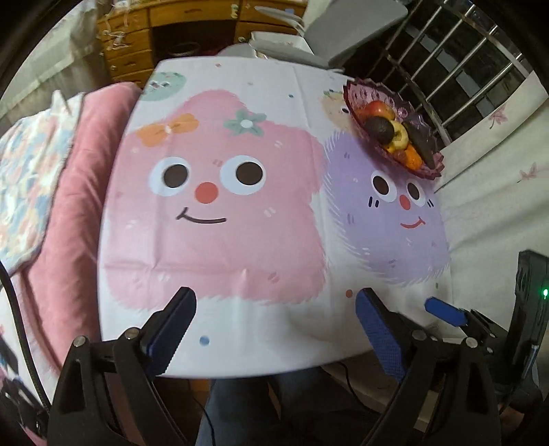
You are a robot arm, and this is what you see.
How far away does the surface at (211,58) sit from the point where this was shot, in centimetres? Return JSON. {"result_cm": 37.6}
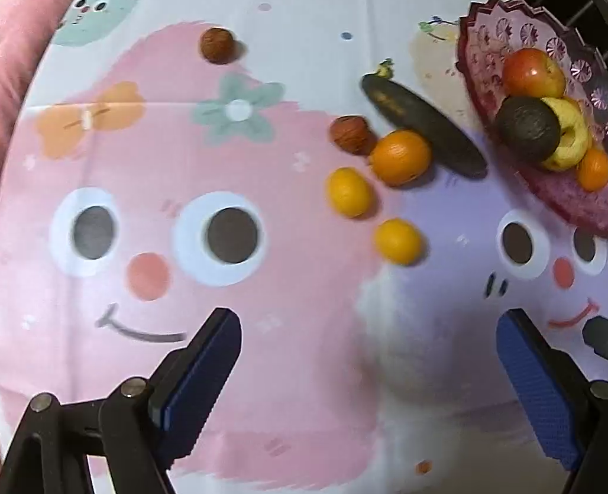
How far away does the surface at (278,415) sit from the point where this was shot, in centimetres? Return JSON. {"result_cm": 24.1}
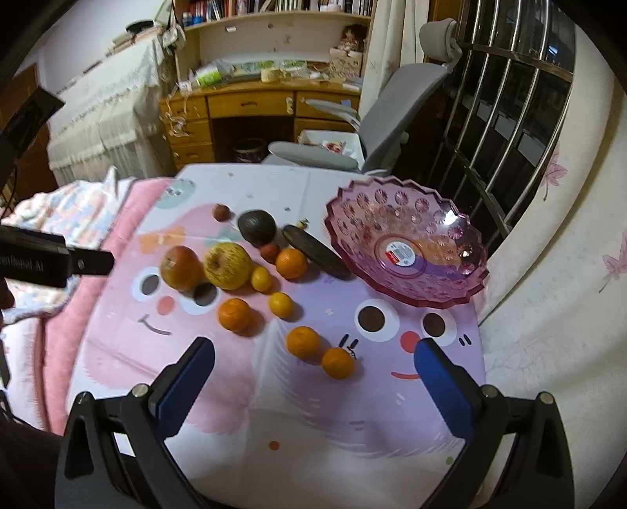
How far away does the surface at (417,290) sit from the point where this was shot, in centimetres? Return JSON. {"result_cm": 33.2}
